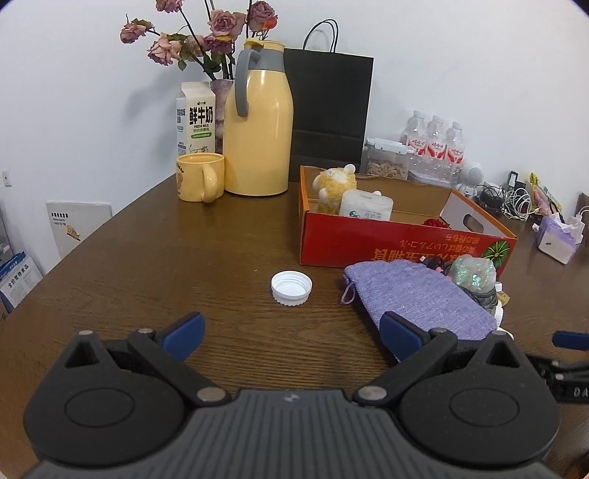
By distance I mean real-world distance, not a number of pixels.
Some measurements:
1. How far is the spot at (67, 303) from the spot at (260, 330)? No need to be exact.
9 inches
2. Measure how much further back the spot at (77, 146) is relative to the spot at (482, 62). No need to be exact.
8 inches
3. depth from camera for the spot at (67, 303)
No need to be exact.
9 inches
